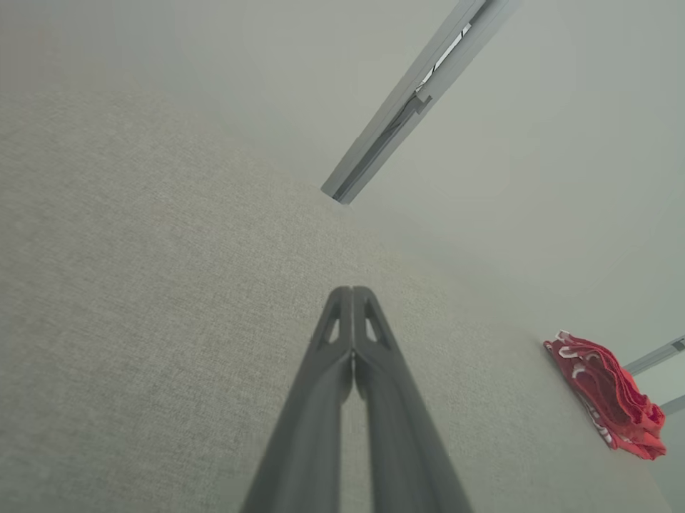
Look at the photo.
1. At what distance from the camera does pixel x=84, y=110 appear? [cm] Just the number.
26.5
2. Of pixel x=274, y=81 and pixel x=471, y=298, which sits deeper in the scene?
pixel x=274, y=81
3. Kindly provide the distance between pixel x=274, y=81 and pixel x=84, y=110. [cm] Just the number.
40.9
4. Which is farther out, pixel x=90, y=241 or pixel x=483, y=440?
pixel x=483, y=440
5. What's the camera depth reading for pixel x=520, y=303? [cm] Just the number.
88.3
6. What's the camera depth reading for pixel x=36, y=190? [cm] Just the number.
19.4
